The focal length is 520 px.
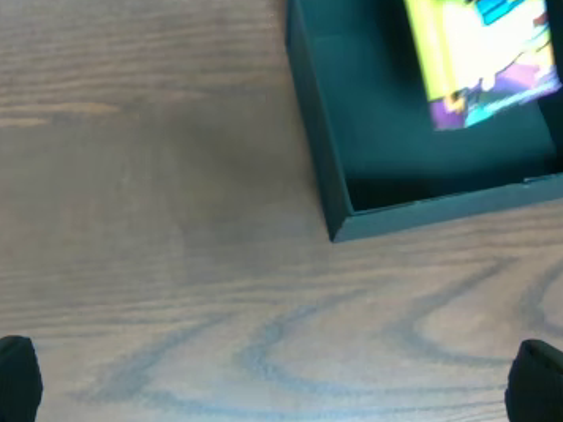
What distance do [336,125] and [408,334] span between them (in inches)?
6.77

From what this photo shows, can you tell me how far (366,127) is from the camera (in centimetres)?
42.1

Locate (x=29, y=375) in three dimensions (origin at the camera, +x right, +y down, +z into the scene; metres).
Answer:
(-0.046, 0.030, 0.094)

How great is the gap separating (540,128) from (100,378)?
39.4 centimetres

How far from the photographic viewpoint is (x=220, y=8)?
450 mm

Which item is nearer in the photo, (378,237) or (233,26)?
(378,237)

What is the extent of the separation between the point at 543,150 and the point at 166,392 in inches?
13.64

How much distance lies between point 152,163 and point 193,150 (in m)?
0.035

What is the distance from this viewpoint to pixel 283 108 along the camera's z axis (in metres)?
0.427

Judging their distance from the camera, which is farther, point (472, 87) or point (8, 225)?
point (8, 225)

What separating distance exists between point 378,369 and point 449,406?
2.16 inches

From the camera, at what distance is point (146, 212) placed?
402 millimetres

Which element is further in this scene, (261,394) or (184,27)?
(184,27)

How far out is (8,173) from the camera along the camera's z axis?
409mm

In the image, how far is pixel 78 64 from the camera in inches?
17.12

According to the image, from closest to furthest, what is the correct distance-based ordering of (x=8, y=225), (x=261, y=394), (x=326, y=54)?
(x=261, y=394), (x=8, y=225), (x=326, y=54)

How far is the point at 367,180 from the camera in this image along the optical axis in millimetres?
409

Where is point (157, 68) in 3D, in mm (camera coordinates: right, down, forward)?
(-107, -123, 434)

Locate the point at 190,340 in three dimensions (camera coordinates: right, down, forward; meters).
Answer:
(-0.067, 0.094, 0.379)

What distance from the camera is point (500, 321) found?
0.385 meters

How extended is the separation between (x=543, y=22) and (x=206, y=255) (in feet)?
0.884

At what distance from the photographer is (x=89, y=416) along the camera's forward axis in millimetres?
365

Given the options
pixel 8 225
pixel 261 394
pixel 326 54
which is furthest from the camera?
pixel 326 54
